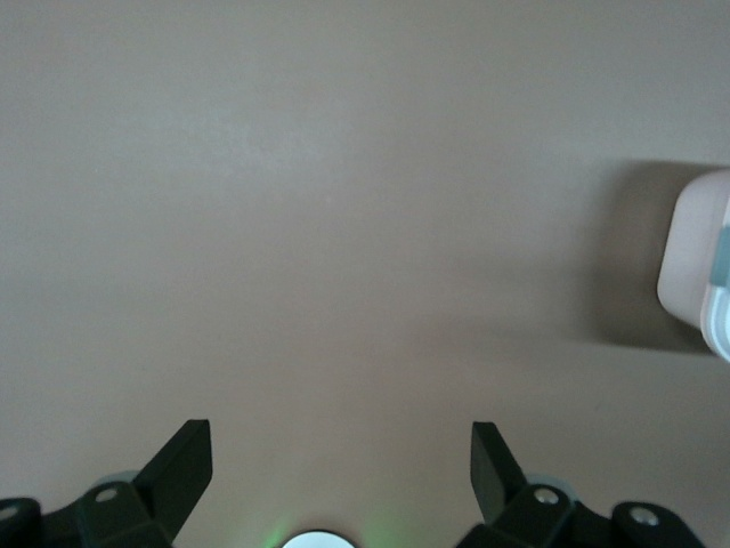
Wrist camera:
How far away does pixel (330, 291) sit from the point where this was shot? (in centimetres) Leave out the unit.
63.3
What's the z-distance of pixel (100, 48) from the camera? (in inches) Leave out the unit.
23.1
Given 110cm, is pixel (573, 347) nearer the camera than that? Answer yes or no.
Yes.
